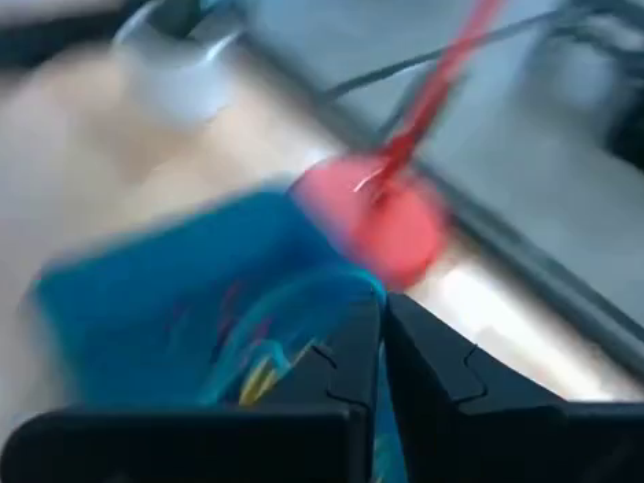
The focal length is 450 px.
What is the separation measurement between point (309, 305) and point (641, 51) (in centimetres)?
213.0

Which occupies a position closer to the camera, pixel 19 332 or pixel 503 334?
pixel 19 332

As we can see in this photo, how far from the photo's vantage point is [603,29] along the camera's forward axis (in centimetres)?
185.9

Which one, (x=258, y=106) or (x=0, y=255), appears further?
(x=258, y=106)

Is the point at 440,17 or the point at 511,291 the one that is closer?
the point at 511,291

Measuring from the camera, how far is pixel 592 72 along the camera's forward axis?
212.0cm

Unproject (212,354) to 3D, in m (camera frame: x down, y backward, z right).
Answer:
(0.081, -0.322, -0.078)

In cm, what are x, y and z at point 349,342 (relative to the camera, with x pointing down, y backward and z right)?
(1.7, -7.7, 0.5)

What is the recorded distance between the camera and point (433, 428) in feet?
0.224

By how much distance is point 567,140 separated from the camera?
80.43 inches

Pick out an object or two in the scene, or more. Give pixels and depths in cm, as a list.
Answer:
- lamp (382, 213): 40.9 cm
- small white plant pot (184, 70): 42.9 cm

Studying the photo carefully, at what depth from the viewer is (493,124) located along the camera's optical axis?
2.008 metres

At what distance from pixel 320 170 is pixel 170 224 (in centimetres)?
17.0

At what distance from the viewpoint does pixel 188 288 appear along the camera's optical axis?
0.351 metres

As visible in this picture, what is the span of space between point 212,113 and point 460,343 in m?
0.474

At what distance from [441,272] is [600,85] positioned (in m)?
2.190

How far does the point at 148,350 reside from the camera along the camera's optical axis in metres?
0.316

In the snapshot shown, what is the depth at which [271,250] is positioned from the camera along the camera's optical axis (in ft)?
1.265
